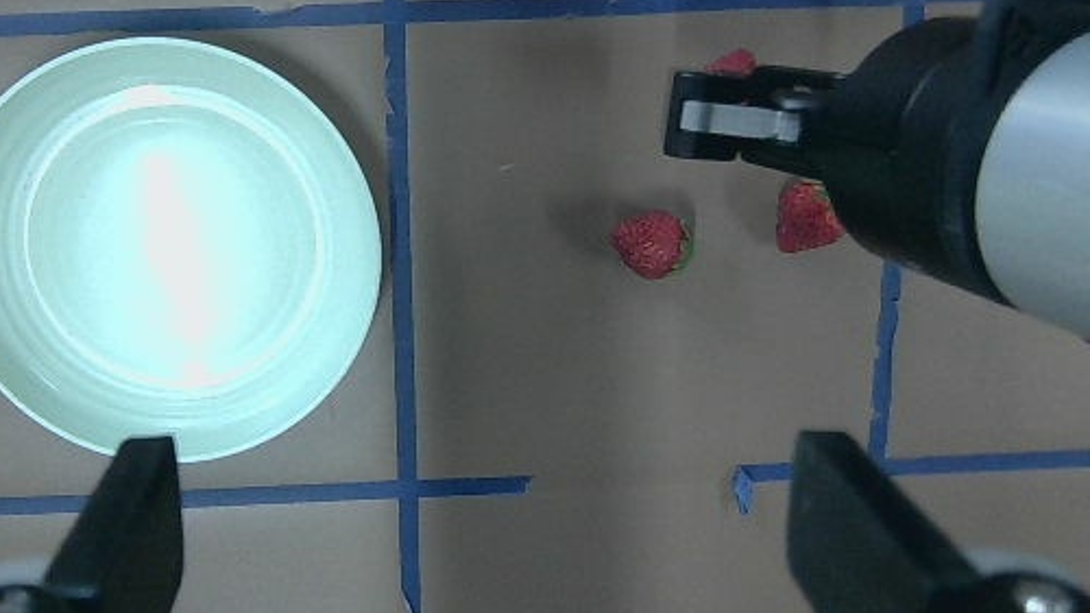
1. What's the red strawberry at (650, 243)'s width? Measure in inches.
1.3in.
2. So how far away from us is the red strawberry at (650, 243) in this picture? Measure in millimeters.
457mm.
